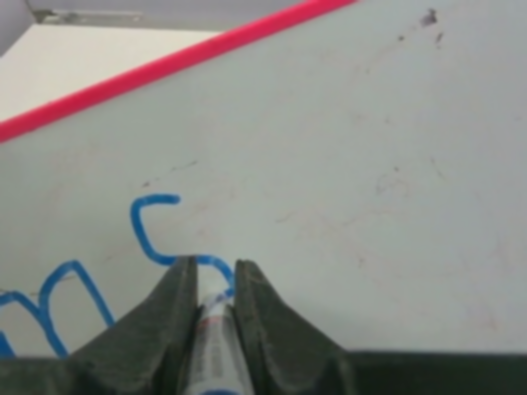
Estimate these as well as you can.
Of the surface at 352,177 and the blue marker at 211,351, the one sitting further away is the surface at 352,177.
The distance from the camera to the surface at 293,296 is 18 centimeters.
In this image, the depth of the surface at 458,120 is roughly 17 centimeters.
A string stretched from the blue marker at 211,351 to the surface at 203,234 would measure 8 centimeters.
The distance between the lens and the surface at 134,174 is 16 centimeters.
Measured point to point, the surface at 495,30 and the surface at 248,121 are 8 centimeters apart.
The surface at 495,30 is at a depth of 17 centimeters.
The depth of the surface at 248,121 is 16 centimeters.
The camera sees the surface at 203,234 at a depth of 17 centimeters.
